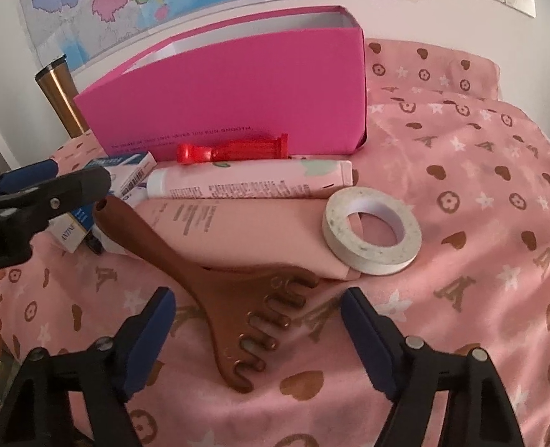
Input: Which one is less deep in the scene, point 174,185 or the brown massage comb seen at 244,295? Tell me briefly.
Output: The brown massage comb seen at 244,295 is closer to the camera.
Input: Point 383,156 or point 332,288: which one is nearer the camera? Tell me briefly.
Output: Point 332,288 is closer to the camera.
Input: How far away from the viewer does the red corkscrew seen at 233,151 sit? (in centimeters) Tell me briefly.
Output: It's about 17.6cm away.
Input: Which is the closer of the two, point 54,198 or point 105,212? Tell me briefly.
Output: It looks like point 54,198 is nearer.
